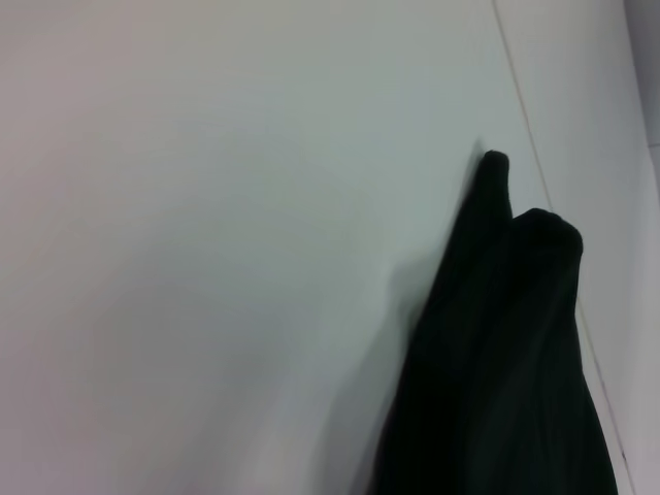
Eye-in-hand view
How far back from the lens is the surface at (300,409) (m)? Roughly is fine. Roughly 0.17 m.
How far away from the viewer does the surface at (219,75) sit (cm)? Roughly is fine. Roughly 15 cm.
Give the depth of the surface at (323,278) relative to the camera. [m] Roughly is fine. Roughly 0.19 m.
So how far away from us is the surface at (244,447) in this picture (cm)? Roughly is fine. Roughly 15 cm.
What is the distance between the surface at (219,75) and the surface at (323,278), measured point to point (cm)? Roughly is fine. Roughly 7 cm.
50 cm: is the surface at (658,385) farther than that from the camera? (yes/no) Yes.
